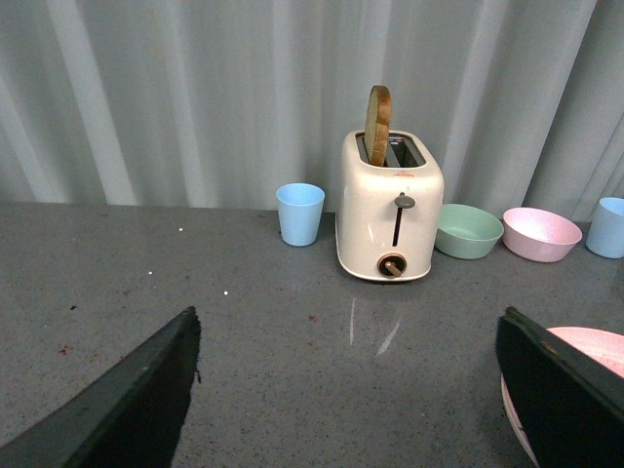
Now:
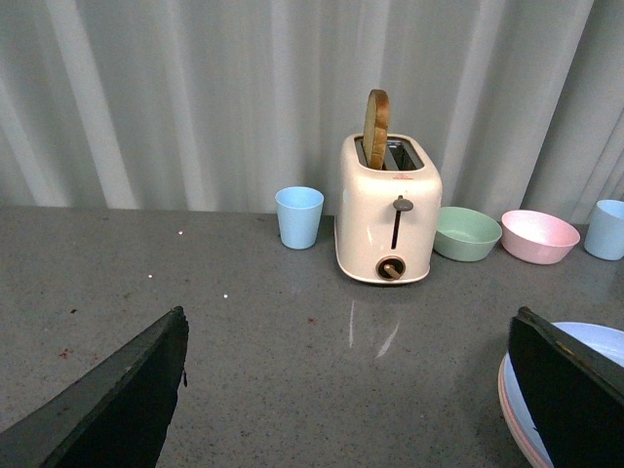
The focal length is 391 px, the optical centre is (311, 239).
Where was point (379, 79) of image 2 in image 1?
[381, 76]
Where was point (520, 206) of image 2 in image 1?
[522, 203]
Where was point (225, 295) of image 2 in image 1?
[226, 292]
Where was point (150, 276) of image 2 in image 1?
[150, 272]
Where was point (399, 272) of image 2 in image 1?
[400, 269]
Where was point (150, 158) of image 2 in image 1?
[150, 154]
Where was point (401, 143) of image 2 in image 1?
[402, 140]
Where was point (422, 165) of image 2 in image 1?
[424, 162]
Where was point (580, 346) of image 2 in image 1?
on the gripper
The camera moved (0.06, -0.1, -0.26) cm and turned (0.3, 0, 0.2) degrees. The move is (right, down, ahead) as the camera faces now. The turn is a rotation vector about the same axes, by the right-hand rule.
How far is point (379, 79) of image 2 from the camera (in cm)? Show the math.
In image 1: (381, 76)
Lens distortion: small
Without the rotation = (381, 76) rotated by (-0.3, 0, -0.2) degrees = (380, 78)
Disparity in x = 380 - 379 = 1 px, too small to triangulate
Depth by eye ≈ 61.9 cm
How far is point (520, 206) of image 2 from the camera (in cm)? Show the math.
In image 1: (522, 203)
Lens distortion: small
Without the rotation = (522, 203) rotated by (-0.3, 0, -0.2) degrees = (522, 204)
Disparity in x = 522 - 520 = 2 px, too small to triangulate
Depth by eye ≈ 72.7 cm
